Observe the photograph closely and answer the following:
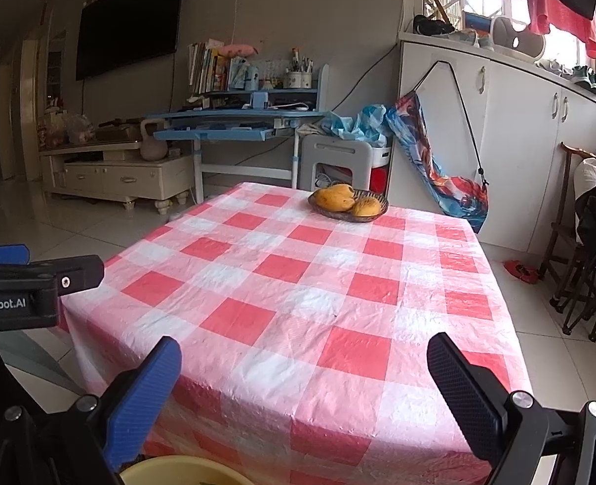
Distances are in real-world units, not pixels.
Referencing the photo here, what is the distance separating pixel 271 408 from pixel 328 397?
41 mm

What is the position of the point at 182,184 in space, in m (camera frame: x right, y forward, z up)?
(-0.669, 1.663, 0.339)

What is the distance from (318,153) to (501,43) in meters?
1.165

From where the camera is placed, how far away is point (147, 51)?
59.75 inches

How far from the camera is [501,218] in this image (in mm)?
1203

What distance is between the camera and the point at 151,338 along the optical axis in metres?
0.235

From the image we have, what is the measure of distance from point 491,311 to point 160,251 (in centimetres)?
41.7

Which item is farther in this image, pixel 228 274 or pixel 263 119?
pixel 263 119

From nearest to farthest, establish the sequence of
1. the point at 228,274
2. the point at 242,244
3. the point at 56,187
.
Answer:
the point at 228,274 → the point at 242,244 → the point at 56,187

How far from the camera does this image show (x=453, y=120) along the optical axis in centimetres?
109.9

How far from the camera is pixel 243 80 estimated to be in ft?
4.763

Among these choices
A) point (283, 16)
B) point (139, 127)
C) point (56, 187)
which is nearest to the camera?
point (283, 16)

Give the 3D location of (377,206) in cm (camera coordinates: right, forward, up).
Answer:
(13.7, 50.9, 6.2)

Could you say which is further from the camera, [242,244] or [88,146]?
[88,146]

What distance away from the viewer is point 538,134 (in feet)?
3.230

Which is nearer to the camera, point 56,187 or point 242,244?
point 242,244

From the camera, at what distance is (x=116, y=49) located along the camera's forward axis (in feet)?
5.104

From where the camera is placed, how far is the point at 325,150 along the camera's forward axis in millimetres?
1316

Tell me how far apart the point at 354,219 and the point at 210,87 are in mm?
1360

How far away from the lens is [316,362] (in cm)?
23.0

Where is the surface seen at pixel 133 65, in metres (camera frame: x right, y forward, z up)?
(-1.171, 1.654, 1.264)

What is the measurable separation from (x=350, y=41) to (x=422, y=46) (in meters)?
0.417

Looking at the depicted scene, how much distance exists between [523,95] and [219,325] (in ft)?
4.771
